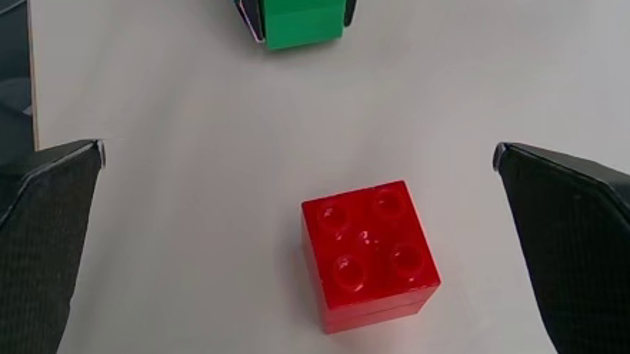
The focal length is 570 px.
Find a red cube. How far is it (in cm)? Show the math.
Location: (372, 257)
Endpoints: (311, 269), (427, 243)
Span in the image = √((427 − 311)² + (269 − 243)²) = 119 px
Actual span ≈ 3.1 cm
Depth = focal length × actual span ÷ span in the image = 570 × 3.1 ÷ 119 = 14.8 cm
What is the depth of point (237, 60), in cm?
22.8
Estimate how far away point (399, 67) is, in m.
0.220
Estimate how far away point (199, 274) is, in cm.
18.2
